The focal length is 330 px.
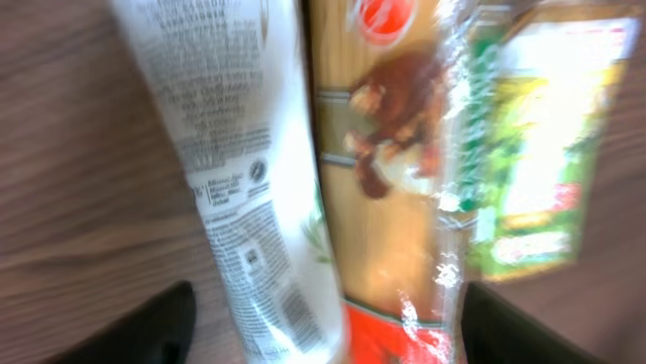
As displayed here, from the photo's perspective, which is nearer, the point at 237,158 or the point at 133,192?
the point at 237,158

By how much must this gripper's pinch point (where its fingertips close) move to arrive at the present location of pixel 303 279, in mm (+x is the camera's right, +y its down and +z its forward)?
(-8, 7, 45)

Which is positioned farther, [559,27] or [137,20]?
[559,27]

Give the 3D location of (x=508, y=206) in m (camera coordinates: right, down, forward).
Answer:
(0.095, 0.012, 0.169)

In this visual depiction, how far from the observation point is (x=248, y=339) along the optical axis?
5.31 inches

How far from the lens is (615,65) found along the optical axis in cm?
14.4

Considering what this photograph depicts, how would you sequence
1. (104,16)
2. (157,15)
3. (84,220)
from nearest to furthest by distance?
(157,15)
(104,16)
(84,220)

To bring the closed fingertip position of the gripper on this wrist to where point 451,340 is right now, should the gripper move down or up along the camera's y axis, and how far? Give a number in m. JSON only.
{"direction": "down", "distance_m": 0.043}

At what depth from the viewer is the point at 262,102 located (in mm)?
113

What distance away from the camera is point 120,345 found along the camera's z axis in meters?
0.064

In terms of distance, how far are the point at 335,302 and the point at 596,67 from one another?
0.157m

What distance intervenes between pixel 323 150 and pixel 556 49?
0.340 feet

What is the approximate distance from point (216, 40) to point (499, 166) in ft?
0.439

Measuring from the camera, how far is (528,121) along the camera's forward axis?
0.147 meters

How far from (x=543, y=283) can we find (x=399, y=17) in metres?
0.232

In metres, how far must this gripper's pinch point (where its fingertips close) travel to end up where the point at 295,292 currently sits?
0.046

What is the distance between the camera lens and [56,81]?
12.9cm

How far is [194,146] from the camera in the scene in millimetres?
106

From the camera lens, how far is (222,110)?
106mm

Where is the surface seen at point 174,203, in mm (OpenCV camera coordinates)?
(-72, 10, 156)

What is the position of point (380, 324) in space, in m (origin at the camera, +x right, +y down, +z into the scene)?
(0.027, 0.069, 0.161)

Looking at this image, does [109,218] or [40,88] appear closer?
[40,88]

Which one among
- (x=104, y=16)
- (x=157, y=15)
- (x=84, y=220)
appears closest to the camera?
(x=157, y=15)

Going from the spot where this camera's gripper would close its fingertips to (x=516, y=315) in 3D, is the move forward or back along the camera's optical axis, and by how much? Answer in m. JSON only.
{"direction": "back", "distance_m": 0.027}

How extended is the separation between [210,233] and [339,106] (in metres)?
0.068

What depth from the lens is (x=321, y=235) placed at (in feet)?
0.485

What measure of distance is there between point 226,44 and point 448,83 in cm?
7.4
